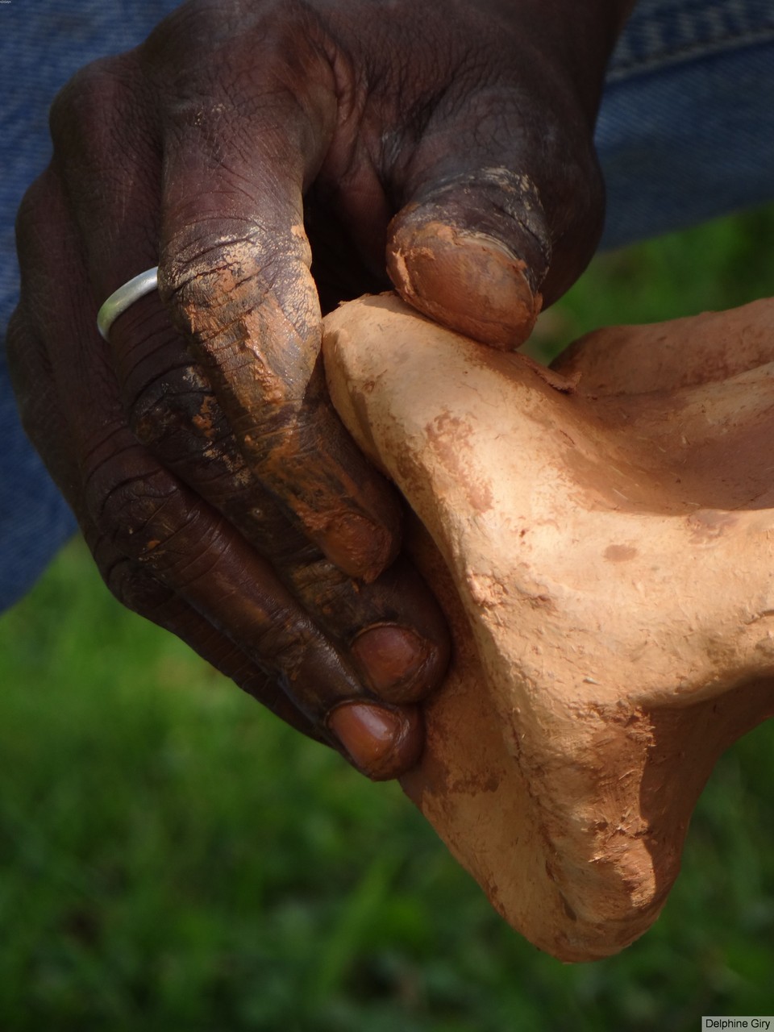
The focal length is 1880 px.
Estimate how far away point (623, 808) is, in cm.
27.9
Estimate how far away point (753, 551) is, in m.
0.265
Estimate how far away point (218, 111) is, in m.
0.298
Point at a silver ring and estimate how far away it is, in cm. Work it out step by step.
Location: (126, 299)
Edge pixels: (97, 327), (158, 266)
Apparent span = sqrt((158 - 97)**2 + (327 - 266)**2) = 86 px
True span ~ 1.4 cm
Distance from the camera = focal length * true span / apparent span = 1880 * 1.4 / 86 = 30.6 cm
